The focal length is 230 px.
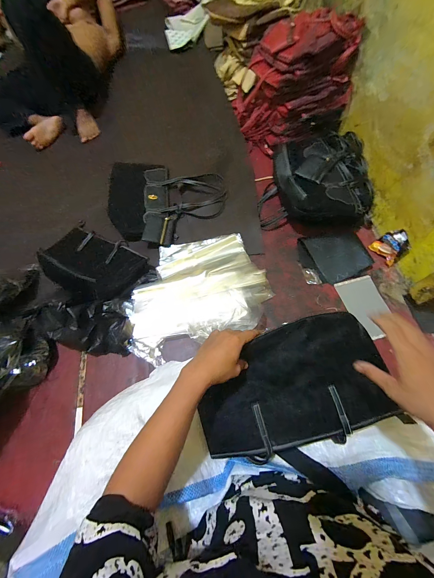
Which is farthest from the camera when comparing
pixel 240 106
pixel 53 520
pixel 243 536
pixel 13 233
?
pixel 240 106

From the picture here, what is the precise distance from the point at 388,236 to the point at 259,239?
45.1cm

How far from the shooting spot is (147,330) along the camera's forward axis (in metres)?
0.742

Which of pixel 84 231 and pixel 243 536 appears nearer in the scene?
pixel 243 536

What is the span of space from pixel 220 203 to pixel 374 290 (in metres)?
0.651

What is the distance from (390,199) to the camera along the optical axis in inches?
32.61

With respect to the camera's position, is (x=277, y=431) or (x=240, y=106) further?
(x=240, y=106)

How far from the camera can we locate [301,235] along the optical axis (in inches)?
34.50

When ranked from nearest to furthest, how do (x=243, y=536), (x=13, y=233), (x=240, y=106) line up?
(x=243, y=536)
(x=13, y=233)
(x=240, y=106)

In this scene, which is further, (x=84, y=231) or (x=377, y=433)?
(x=84, y=231)

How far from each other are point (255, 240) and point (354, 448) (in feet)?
2.178

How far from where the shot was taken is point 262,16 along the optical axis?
1068mm

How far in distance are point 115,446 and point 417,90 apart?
3.918 ft

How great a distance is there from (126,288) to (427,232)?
0.951m

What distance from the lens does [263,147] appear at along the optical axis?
110.7cm

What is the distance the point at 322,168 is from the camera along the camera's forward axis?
88.1 centimetres

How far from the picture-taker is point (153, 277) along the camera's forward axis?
0.810 m

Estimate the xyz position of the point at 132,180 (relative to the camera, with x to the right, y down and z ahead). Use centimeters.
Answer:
(-36.4, -46.5, 99.8)

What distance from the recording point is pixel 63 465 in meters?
0.429

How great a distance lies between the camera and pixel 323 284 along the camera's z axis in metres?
0.797

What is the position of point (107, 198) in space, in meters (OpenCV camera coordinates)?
(-0.448, -0.371, 0.950)

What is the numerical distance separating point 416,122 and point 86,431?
3.834 feet

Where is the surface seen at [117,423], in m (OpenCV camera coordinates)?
(-0.194, 0.263, 0.453)
